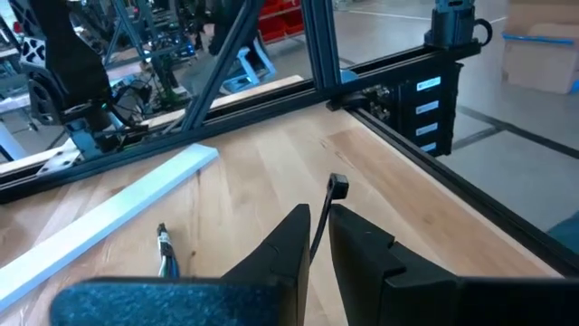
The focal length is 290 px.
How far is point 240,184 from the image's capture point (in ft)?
1.080

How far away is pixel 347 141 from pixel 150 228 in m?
0.239

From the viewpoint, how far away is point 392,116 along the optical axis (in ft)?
1.698

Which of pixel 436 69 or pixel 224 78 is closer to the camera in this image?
pixel 224 78

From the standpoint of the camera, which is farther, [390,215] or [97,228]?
[97,228]

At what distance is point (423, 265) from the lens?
61 millimetres

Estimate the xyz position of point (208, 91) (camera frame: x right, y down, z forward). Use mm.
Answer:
(-117, -105, 414)

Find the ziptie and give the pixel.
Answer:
(324, 215)

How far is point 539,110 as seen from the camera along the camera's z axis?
1859 millimetres

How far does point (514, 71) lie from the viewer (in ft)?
7.240

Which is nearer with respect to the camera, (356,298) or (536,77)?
(356,298)

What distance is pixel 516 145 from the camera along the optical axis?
1624mm

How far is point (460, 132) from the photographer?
1839 millimetres

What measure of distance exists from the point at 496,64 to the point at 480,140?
137.4 centimetres

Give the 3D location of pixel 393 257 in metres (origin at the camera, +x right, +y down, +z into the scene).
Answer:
(0.022, 0.020, 0.065)

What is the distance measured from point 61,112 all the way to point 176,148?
147mm

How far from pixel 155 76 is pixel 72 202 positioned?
261.0cm

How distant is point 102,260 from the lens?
0.884 ft
